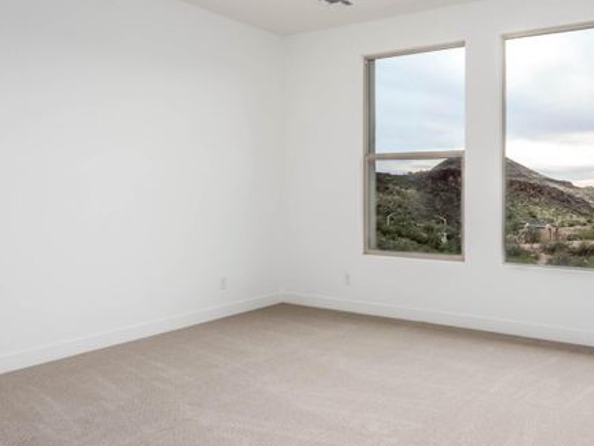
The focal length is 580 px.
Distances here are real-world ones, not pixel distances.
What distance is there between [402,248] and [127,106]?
2746 millimetres

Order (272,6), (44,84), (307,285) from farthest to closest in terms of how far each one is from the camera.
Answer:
(307,285) > (272,6) > (44,84)

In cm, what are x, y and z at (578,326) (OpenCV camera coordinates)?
(224, 83, 433)

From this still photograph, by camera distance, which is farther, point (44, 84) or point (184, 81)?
point (184, 81)

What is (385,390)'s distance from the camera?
11.8ft

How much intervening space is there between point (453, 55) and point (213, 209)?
267 centimetres

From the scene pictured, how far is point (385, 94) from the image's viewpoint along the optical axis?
5.61m

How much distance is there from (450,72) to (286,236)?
246cm

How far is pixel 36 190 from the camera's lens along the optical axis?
173 inches

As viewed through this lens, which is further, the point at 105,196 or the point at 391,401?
the point at 105,196

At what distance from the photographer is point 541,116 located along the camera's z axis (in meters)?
4.61

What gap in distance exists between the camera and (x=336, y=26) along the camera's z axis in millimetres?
5782

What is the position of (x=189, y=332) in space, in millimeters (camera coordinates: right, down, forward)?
(-879, 925, 5216)

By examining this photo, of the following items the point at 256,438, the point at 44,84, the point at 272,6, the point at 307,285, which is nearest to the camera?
the point at 256,438

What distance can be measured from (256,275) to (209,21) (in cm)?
253

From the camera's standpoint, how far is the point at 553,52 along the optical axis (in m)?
4.50

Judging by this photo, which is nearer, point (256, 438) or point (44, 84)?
point (256, 438)

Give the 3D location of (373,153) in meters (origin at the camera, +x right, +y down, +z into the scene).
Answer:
(0.79, -0.70, 5.70)

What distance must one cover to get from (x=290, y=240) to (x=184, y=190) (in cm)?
138

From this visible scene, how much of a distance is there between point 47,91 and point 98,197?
33.8 inches

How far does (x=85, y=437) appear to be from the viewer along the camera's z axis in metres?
3.16

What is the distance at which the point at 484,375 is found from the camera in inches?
148

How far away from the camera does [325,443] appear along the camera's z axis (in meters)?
2.90
